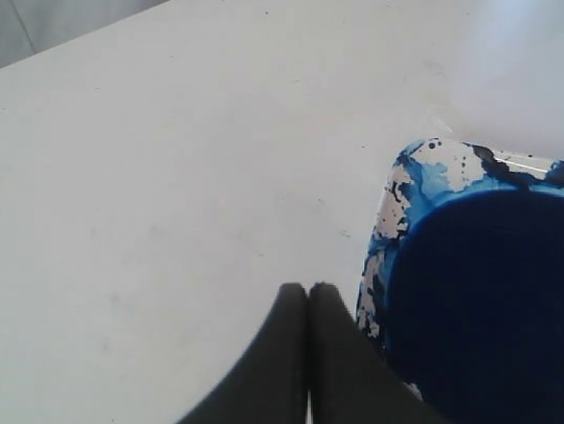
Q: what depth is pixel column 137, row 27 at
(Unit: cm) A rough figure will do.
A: Around 46 centimeters.
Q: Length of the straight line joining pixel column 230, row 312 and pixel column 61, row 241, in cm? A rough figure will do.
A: Around 12 centimeters.
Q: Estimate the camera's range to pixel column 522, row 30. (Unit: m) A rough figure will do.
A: Around 0.42 meters.
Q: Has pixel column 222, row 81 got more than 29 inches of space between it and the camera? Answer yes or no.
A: No.
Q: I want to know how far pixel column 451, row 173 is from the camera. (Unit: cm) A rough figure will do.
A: Around 32 centimeters.
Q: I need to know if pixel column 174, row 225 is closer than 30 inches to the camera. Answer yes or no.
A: Yes.
